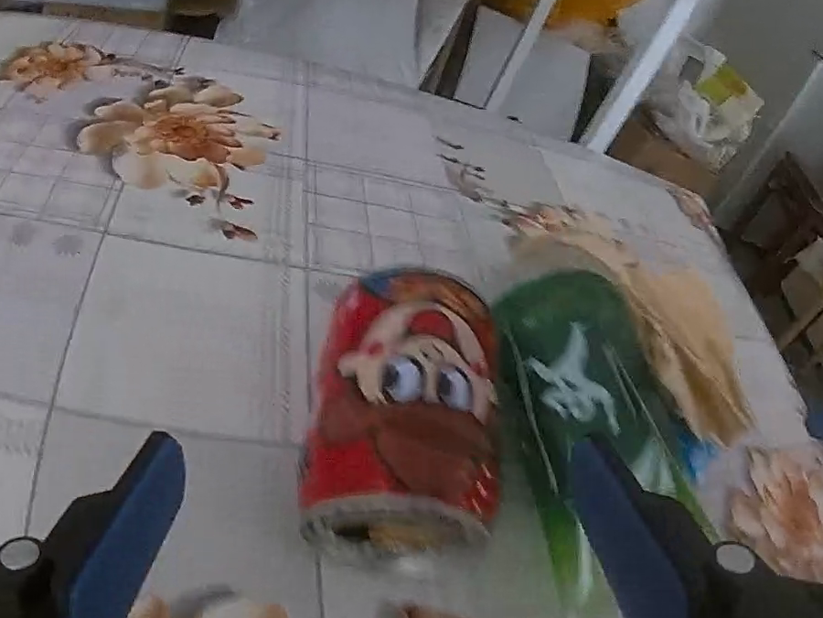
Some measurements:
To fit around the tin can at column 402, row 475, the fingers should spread 6 cm.
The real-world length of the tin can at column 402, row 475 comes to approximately 10 cm.
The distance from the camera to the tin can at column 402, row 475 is 14 cm.
